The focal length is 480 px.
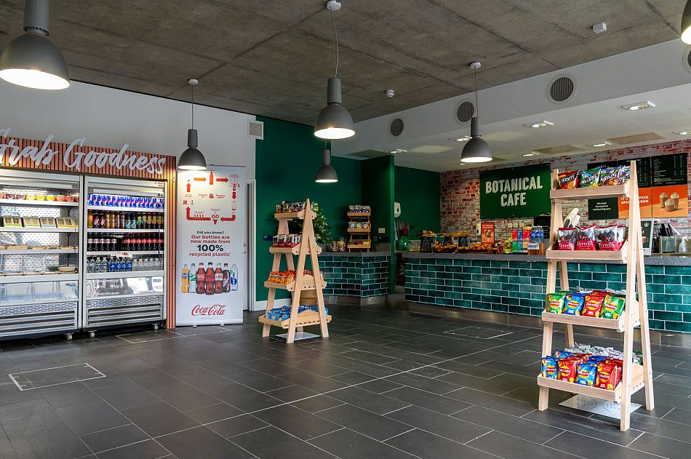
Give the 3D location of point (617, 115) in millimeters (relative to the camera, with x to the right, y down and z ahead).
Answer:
(3647, -1533, 6500)

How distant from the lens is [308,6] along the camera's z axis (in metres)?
4.55

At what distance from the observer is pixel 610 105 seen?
19.9ft

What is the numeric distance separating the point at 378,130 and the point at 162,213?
160 inches

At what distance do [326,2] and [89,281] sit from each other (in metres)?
4.45

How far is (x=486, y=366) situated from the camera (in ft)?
14.9

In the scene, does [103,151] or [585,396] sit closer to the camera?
[585,396]

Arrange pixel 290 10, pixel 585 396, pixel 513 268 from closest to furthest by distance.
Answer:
pixel 585 396 → pixel 290 10 → pixel 513 268

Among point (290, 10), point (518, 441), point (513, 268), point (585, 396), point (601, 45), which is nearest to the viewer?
point (518, 441)

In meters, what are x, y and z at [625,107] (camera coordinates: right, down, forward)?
(3.54, -1.55, 6.13)

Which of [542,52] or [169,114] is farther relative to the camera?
[169,114]

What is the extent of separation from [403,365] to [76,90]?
5653 millimetres

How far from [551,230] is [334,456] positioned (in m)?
2.22

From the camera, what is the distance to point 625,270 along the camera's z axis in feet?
18.7

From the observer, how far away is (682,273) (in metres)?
5.44

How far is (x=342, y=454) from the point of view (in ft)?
8.81

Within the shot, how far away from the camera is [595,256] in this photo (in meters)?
3.27

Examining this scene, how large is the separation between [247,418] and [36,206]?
457 centimetres

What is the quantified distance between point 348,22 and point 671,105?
423 centimetres

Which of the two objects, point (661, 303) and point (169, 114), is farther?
point (169, 114)

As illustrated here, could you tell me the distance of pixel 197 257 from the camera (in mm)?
6941

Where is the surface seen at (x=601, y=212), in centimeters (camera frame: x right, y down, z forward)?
(485, -32, 918)

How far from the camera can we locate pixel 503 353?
505 centimetres
